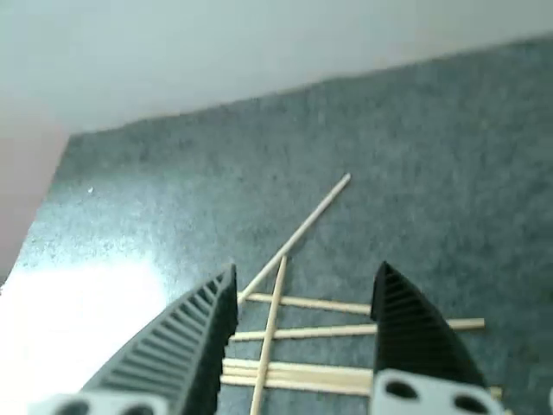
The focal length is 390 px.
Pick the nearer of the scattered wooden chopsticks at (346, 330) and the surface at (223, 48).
the scattered wooden chopsticks at (346, 330)
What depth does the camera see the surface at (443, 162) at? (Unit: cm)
approx. 33.0 centimetres
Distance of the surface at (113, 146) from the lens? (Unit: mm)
approx. 501 millimetres
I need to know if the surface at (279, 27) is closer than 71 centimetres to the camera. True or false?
true
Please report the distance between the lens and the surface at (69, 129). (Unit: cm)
approx. 62.2 centimetres
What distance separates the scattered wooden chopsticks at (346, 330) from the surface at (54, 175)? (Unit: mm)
approx. 433 millimetres
